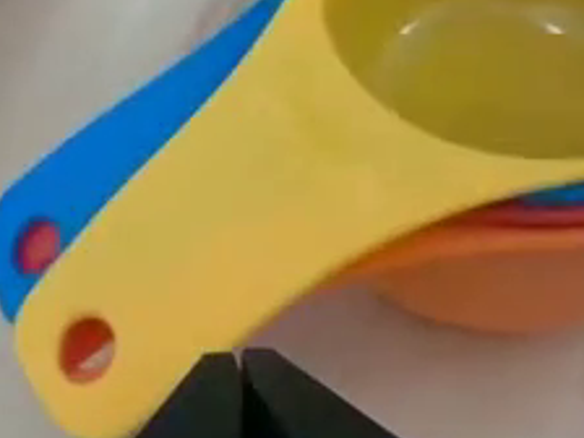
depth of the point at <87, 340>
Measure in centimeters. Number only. 13.1
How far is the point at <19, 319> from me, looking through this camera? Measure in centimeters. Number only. 13.1
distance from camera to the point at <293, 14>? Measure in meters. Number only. 0.134
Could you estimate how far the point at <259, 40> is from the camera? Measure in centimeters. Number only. 14.4
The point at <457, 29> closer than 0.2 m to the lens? yep
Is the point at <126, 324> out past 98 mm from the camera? yep
